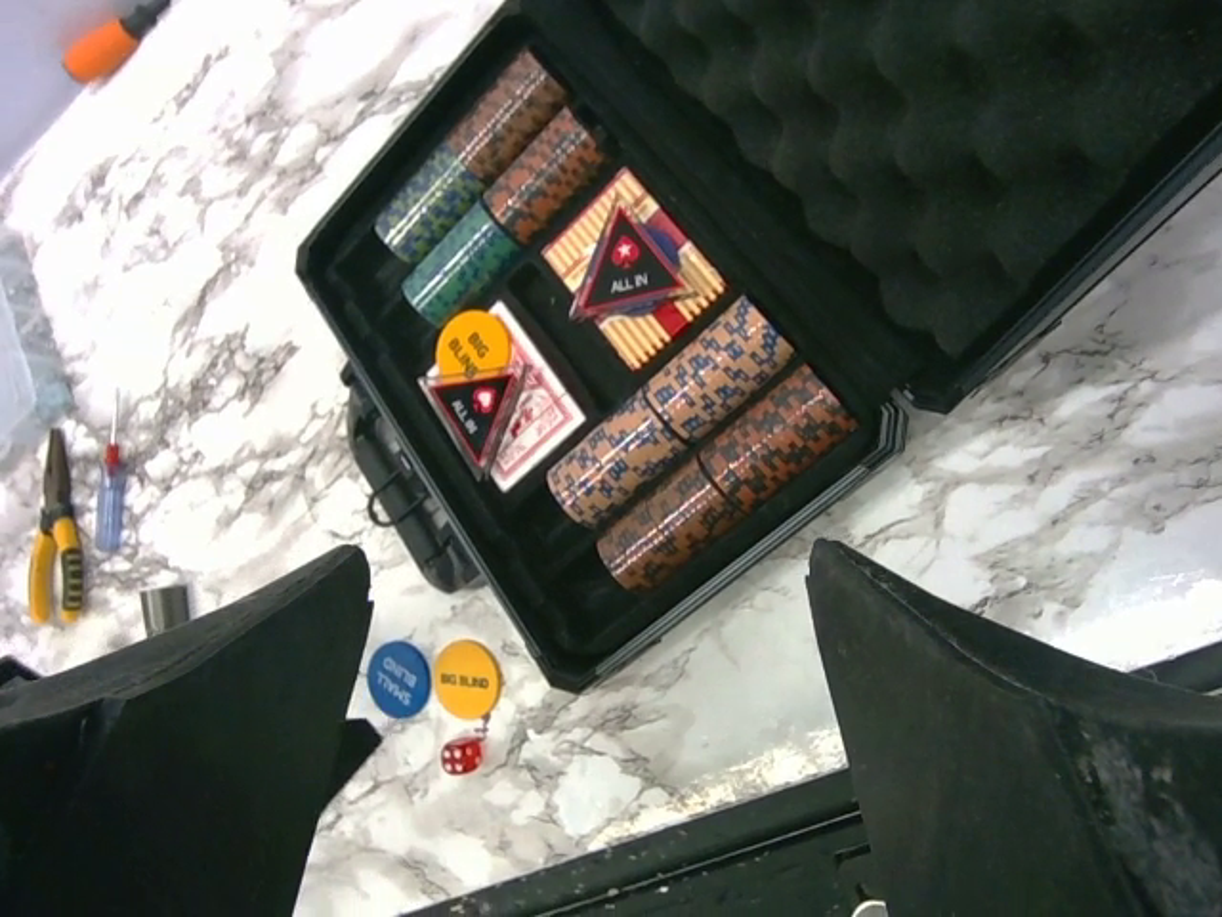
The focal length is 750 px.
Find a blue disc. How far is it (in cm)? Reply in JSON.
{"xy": [401, 682], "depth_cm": 47.5}
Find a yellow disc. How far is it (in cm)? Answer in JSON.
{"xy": [464, 669], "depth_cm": 45.6}
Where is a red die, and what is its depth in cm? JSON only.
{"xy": [461, 753], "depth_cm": 44.0}
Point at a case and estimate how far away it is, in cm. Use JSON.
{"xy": [913, 180], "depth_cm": 27.2}
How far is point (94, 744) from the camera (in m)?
0.070
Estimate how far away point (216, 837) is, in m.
0.091
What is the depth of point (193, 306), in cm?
57.5
